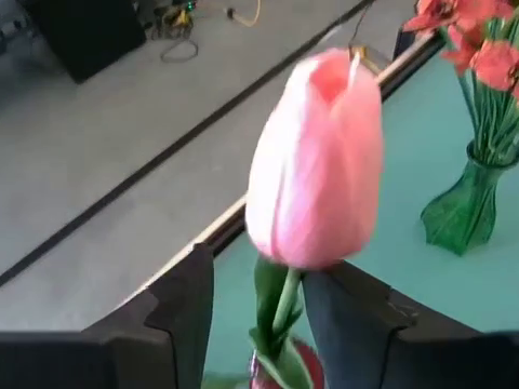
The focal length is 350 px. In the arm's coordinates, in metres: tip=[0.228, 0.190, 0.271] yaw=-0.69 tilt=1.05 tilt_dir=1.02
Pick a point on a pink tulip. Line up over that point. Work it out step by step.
Pink tulip: at (315, 162)
Spot straight below the gripper: (258, 258)
Error right in the image: about 0.018 m
Error up in the image: about -0.002 m
Image right, in the arm's axes = (cos(yaw), sin(yaw)) = (cos(-0.69), sin(-0.69)) = (0.771, -0.637)
Image up, in the arm's axes = (-sin(yaw), cos(yaw)) = (0.637, 0.771)
Move = error right * image right + error up * image up = 0.018 * (0.771, -0.637) + (-0.002) * (0.637, 0.771) = (0.013, -0.013) m
Target = tip + move = (0.228, 0.190) + (0.013, -0.013) = (0.241, 0.177) m
Length of the move = sqrt(0.013^2 + (-0.013)^2) = 0.018 m
Already lined up (within 0.02 m)? 0.018 < 0.02, so yes
